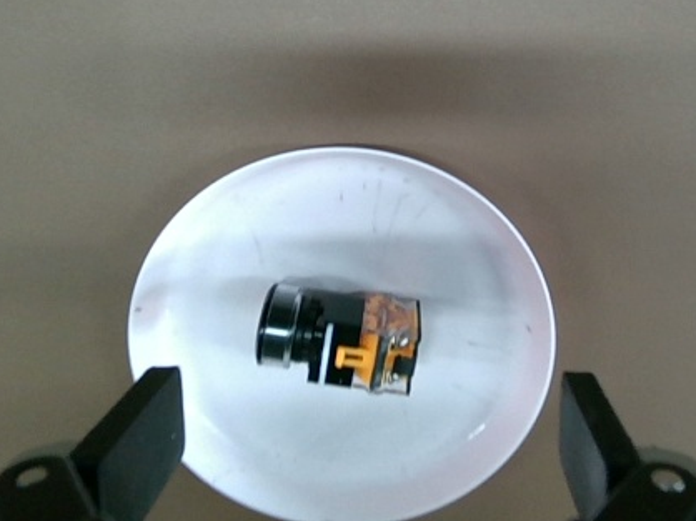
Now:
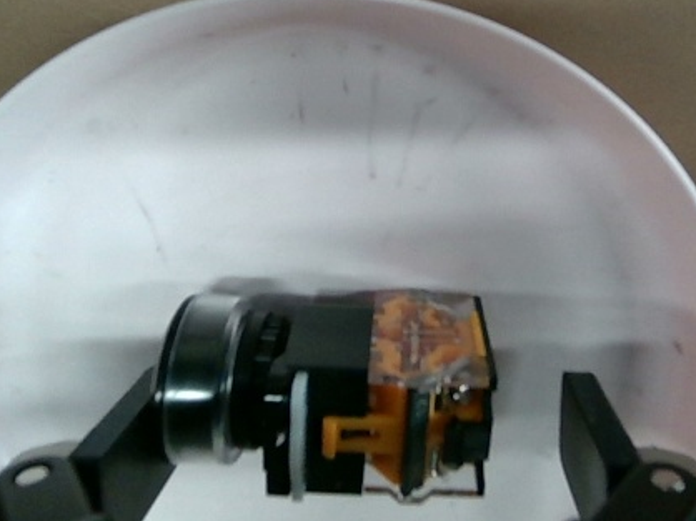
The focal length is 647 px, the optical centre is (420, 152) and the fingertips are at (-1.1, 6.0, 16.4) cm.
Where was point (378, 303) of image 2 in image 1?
[367, 298]
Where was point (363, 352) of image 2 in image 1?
[359, 318]
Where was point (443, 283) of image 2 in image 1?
[403, 289]
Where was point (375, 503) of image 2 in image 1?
[357, 392]
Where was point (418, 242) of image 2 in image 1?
[393, 265]
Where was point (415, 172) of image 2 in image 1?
[396, 230]
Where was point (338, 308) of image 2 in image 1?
[347, 298]
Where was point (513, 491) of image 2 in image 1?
[425, 393]
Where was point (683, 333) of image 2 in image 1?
[531, 322]
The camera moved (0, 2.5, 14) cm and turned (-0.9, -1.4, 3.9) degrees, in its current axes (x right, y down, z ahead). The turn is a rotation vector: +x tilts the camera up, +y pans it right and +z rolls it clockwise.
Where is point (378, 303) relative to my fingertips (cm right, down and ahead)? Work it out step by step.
In image 1: (367, 298)
Lens distortion: small, but the shift is too small to rely on once the turn is undone
Depth by eye: about 14.7 cm
Right of the camera = (x - centre x) * depth / focal length = (378 - 420) * 14.7 / 647 = -1.0 cm
Down from the camera = (y - centre y) * depth / focal length = (303 - 152) * 14.7 / 647 = 3.4 cm
Offset = (right, down, depth) - fingertips = (-1.0, 3.4, 14.7) - (-1.1, 6.0, 16.4) = (0.1, -2.6, -1.7) cm
Between the fingers? no
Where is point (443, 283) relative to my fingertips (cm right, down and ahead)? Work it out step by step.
In image 1: (403, 289)
Lens distortion: small, but the shift is too small to rely on once the turn is undone
Depth by eye: about 15.3 cm
Right of the camera = (x - centre x) * depth / focal length = (443 - 420) * 15.3 / 647 = 0.5 cm
Down from the camera = (y - centre y) * depth / focal length = (283 - 152) * 15.3 / 647 = 3.1 cm
Offset = (right, down, depth) - fingertips = (0.5, 3.1, 15.3) - (-1.1, 6.0, 16.4) = (1.6, -2.9, -1.1) cm
Between the fingers? no
